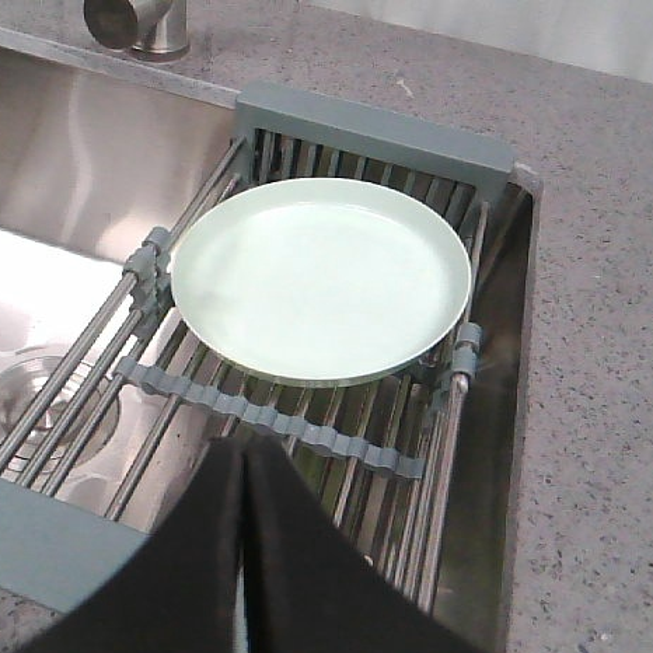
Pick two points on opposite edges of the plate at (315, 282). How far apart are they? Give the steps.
Real size ≈ 17.0 cm
Edges: (173, 282), (470, 282)
Size in the image = 470 - 173 = 297 px
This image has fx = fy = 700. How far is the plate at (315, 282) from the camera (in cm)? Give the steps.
Distance = focal length × real size / size in the image = 700 × 17.0 / 297 = 40.1 cm
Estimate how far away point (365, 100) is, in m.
0.494
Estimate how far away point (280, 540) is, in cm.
8.4
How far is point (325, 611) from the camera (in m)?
0.069
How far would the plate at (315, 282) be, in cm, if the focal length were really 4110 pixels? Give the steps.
Distance = focal length × real size / size in the image = 4110 × 17.0 / 297 = 235.3 cm
